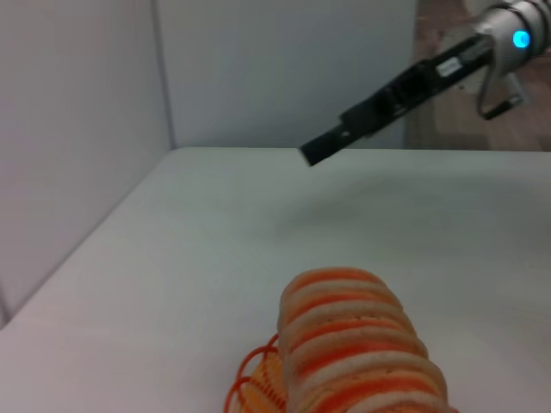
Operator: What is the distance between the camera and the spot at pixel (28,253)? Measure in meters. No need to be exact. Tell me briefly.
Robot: Around 0.50 m.
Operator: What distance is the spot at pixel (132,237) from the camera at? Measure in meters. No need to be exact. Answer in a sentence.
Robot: I'd say 0.59 m.
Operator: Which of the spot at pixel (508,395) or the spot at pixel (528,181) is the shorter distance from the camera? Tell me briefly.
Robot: Should be the spot at pixel (508,395).
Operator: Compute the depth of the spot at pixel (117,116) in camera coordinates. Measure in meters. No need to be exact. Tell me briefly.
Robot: Somewhere near 0.65 m.
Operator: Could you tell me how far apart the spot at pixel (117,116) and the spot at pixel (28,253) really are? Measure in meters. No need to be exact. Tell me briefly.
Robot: Around 0.22 m.
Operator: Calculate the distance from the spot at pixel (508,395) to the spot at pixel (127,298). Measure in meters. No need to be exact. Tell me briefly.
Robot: About 0.33 m.
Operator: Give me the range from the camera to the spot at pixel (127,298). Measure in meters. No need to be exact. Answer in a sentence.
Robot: It's roughly 0.49 m from the lens.
